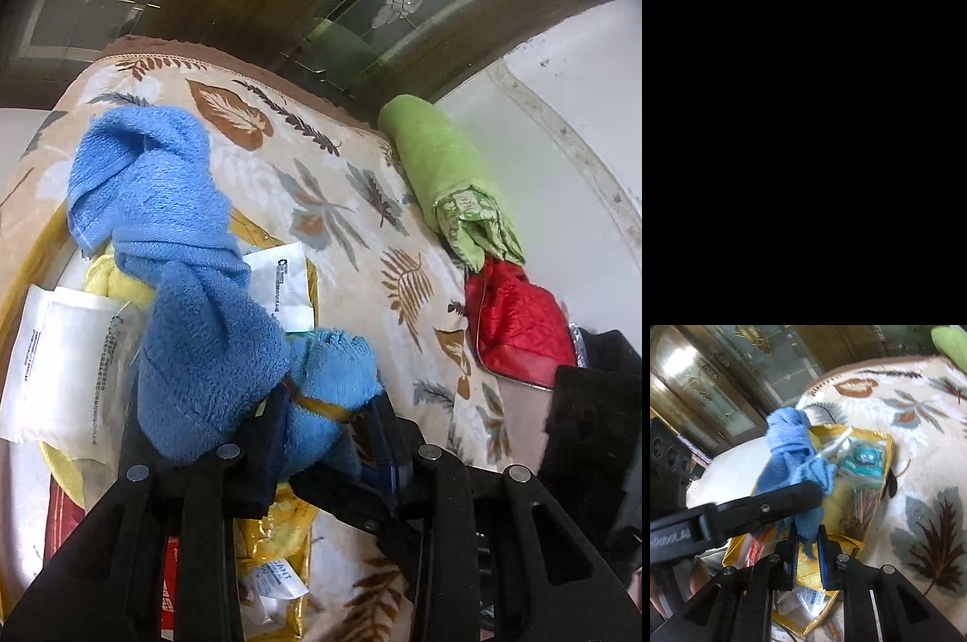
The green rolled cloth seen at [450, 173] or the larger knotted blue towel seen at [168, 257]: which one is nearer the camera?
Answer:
the larger knotted blue towel
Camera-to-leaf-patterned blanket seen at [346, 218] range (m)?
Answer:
0.393 meters
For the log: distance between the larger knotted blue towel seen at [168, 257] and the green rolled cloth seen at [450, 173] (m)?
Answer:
0.523 meters
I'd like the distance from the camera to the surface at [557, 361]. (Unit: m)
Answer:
0.453 meters
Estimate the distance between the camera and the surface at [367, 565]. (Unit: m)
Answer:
0.203 meters
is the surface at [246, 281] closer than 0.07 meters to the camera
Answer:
nope
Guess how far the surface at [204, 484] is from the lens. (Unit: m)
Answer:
0.064 meters
